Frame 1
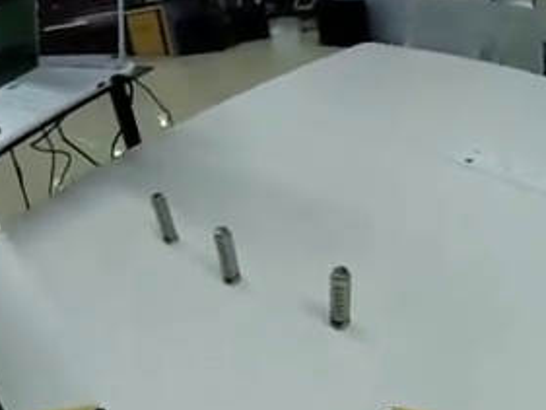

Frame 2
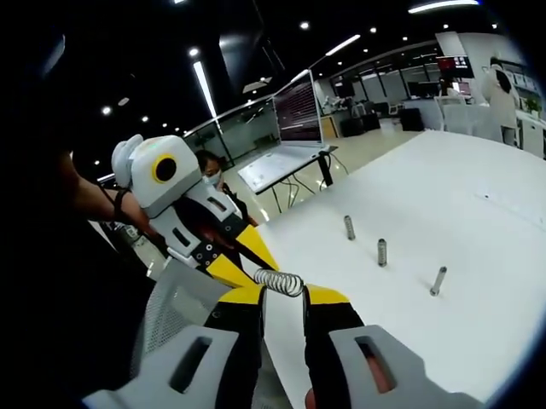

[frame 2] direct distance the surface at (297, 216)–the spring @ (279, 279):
418 millimeters
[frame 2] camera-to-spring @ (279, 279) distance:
126 millimeters
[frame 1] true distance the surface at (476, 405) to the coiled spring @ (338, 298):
134 millimeters
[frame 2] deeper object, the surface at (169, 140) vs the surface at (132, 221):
the surface at (132, 221)
